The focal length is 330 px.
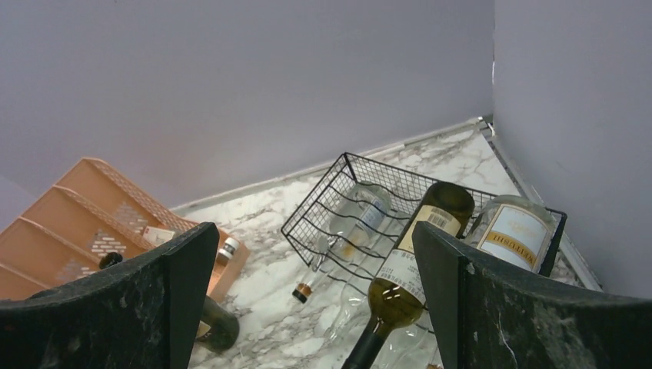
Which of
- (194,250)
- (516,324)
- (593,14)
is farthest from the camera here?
(593,14)

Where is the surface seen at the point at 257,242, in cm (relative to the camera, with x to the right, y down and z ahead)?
(-16.2, 12.8, 76.7)

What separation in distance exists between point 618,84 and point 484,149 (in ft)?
1.15

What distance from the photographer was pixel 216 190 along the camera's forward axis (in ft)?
3.01

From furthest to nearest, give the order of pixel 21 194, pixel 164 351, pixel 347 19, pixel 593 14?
pixel 21 194, pixel 347 19, pixel 593 14, pixel 164 351

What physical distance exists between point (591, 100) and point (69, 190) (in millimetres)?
923

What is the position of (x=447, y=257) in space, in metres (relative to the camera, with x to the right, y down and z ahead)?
(0.039, 0.023, 0.108)

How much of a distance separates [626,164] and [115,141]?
94.9cm

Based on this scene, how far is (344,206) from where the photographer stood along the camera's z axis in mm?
626

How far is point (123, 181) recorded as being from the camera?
0.73 metres

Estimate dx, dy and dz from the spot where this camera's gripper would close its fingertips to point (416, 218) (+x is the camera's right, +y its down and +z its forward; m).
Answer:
(0.128, 0.025, 0.314)

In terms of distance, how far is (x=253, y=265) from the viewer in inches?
28.63

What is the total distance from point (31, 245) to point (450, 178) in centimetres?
85.9

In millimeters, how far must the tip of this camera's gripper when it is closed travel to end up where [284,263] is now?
580

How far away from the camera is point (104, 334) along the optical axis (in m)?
0.07

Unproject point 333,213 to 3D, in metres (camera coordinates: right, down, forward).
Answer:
(0.010, 0.049, 0.613)

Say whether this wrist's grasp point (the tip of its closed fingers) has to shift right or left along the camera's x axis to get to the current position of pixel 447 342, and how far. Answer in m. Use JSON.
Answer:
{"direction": "right", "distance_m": 0.045}

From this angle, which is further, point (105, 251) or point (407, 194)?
point (105, 251)

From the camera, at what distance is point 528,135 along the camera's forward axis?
2.108 ft

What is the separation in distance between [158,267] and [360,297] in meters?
0.54

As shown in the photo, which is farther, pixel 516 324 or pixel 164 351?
pixel 164 351

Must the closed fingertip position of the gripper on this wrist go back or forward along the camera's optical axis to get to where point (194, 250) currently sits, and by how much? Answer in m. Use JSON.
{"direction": "back", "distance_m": 0.028}

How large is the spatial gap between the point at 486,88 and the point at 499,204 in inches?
17.24

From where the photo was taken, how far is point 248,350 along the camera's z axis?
1.983ft

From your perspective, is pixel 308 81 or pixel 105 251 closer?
pixel 308 81

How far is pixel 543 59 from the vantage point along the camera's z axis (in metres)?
0.52

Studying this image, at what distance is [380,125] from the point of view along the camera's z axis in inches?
31.60
